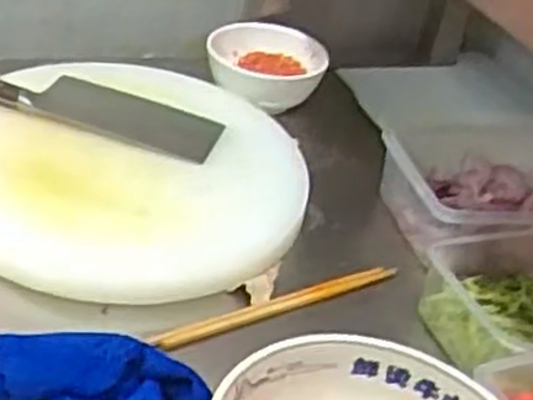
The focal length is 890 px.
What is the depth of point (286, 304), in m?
0.728
